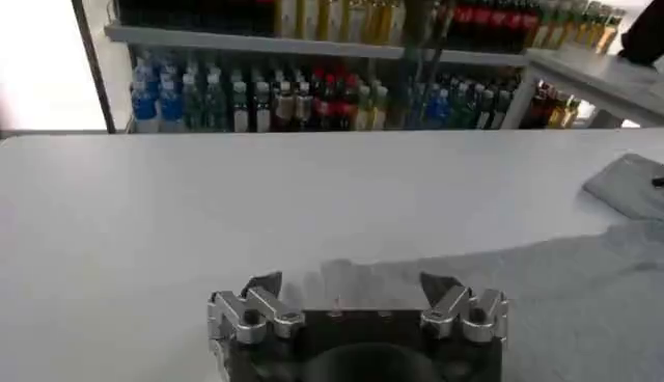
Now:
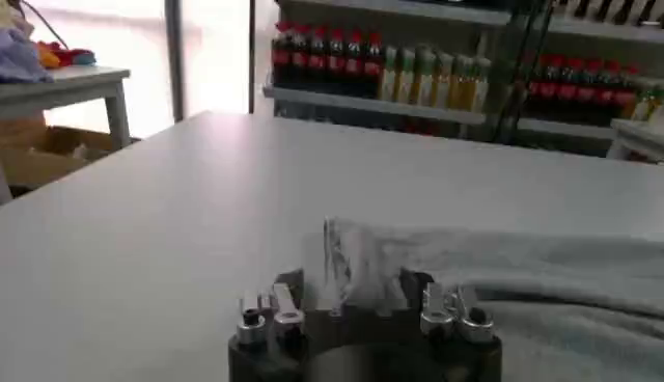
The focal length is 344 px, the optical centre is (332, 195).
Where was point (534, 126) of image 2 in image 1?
[455, 58]
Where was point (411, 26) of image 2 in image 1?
out of view
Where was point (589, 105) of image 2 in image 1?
[501, 31]
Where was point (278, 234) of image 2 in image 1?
out of view
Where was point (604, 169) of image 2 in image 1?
[607, 157]
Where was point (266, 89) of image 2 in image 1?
[109, 29]
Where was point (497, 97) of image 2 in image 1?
[417, 25]
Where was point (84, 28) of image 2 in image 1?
out of view
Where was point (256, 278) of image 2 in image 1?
out of view
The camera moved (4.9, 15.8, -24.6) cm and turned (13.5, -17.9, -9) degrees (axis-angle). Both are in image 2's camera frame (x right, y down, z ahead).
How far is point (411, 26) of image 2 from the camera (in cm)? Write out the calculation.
Match in image 1: out of view, so can't triangulate
Depth ≈ 153.5 cm
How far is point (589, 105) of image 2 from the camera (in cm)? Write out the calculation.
Match in image 1: (501, 31)
Lens distortion: small
Corrected for the turn = (501, 31) rotated by (-13.5, 17.9, 9) degrees = (665, 136)
Disparity in x = 665 - 589 = 76 px
Pixels from centre = 665 - 332 = 333 px
Depth = (focal length * move right - pixels from centre * move ahead) / disparity = (344 * 4.9 - 333 * (-24.6)) / 76 = (1685.6 - (-8191.8)) / 76 = 9877.4 / 76 = 130.0 cm
